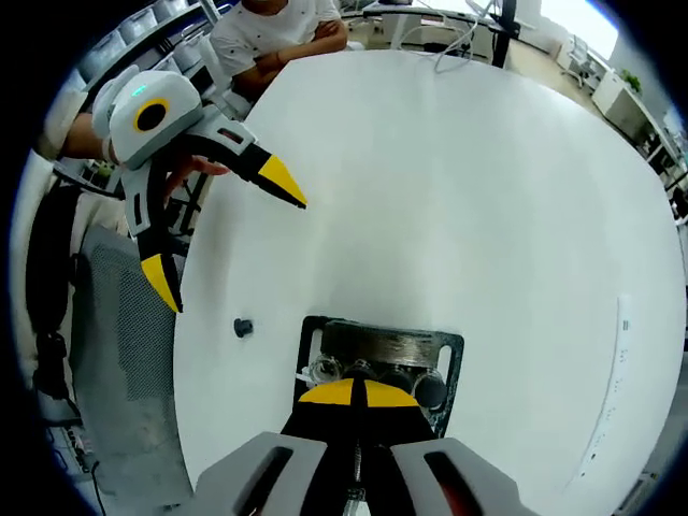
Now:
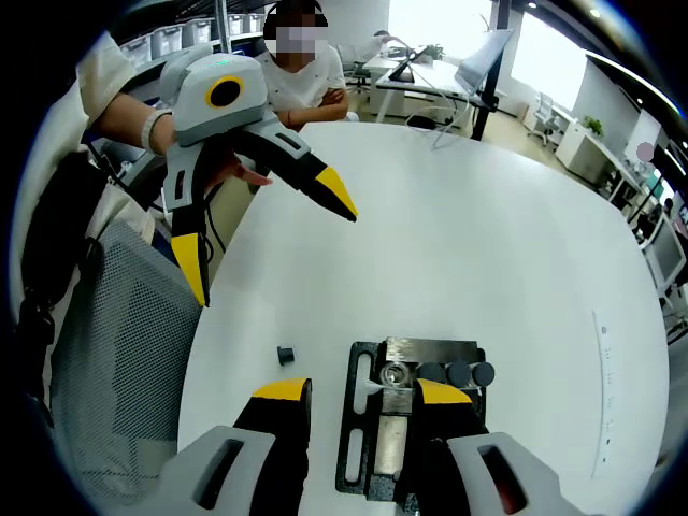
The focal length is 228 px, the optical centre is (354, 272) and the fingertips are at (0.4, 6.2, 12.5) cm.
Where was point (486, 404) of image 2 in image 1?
[453, 401]
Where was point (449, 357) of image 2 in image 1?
[401, 355]
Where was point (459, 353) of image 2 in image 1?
[413, 350]
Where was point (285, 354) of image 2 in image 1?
[242, 328]
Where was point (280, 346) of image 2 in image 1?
[239, 318]
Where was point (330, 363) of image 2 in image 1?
[287, 336]
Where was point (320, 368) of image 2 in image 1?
[280, 339]
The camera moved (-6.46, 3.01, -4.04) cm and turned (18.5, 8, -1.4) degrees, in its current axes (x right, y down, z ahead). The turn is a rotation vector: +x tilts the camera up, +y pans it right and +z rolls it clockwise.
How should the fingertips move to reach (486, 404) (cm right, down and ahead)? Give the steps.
Same point in image 1: (453, 401)
Lens distortion: too large to triangulate
Depth ≈ 16.9 cm
Right of the camera ≈ 13.0 cm
Down from the camera ≈ 13.0 cm
Offset = (right, down, depth) - fingertips = (13.0, 13.0, 16.9) - (0.4, 6.2, 12.5) = (12.6, 6.8, 4.4) cm
If I closed now, would that point be between the fingertips? no
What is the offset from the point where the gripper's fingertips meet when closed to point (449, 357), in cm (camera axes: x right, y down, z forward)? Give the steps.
Same point in image 1: (401, 355)
Lens distortion: significant, but it mostly cancels in the depth
With the camera's turn undone = (401, 355) rotated by (-18.5, -8, 1.4) degrees = (371, 451)
Disparity in y = 451 - 357 = 94 px
Pixels from centre = 451 - 272 = 179 px
Depth = (focal length × move down - pixels from centre × move ahead) / disparity = (228 × 3.01 - 179 × (-4.04)) / 94 = (686.28 - (-723.16)) / 94 = 1409.44 / 94 = 15.0 cm
Right of the camera ≈ 7.1 cm
Down from the camera ≈ 6.3 cm
Offset = (right, down, depth) - fingertips = (7.1, 6.3, 15.0) - (0.4, 6.2, 12.5) = (6.7, 0.1, 2.5) cm
If I closed now, would that point be between the fingertips? no
